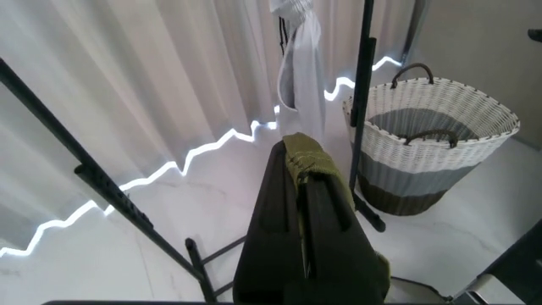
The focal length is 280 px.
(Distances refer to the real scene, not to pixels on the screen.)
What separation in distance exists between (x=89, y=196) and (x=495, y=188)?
1875 millimetres

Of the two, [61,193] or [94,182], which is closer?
[94,182]

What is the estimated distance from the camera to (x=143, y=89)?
46.71 inches

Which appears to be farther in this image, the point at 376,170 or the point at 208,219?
the point at 208,219

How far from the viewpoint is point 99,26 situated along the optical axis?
3.136ft

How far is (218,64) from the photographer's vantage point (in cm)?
128.8

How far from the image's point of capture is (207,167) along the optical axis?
146.9 centimetres

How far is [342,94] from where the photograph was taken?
175.1 cm

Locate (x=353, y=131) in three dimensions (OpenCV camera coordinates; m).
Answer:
(0.298, -0.085, 0.979)

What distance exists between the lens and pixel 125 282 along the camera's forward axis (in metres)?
1.120

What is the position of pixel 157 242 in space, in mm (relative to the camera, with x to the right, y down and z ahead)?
(-308, 238, 755)

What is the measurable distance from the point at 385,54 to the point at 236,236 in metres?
1.564

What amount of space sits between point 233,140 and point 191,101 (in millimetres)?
334

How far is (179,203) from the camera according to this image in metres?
1.343

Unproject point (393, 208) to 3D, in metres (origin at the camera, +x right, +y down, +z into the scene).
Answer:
(0.508, 0.217, 1.129)

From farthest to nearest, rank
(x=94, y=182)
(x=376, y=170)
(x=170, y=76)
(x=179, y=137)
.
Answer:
(x=179, y=137) → (x=170, y=76) → (x=376, y=170) → (x=94, y=182)

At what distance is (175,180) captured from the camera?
144.0 cm

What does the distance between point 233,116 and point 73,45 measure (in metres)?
0.765

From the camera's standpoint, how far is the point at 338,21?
1.481 meters

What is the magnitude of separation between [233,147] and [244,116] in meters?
0.187

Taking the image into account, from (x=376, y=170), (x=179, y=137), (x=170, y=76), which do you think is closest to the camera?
(x=376, y=170)

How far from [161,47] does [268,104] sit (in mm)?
629

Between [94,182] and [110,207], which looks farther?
[110,207]
